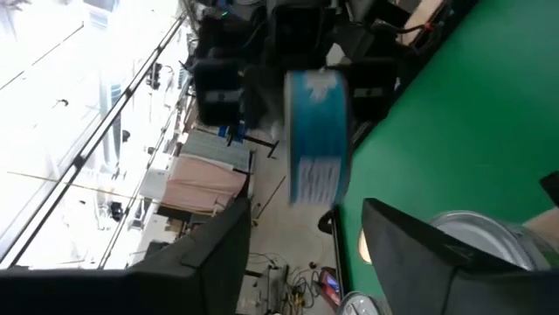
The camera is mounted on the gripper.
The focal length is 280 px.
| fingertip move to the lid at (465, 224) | Right: 95 mm, down: 35 mm, forward: 43 mm |
